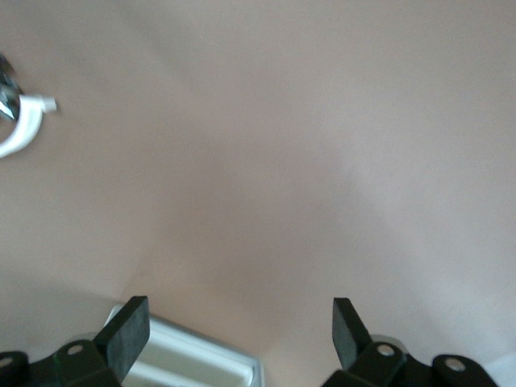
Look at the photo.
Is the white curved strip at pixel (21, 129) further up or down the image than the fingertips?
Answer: up
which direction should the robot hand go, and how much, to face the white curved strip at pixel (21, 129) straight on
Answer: left: 27.4 cm / up: 12.4 cm
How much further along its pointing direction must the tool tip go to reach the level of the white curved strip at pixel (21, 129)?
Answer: 21.4 cm
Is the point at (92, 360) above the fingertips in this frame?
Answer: no
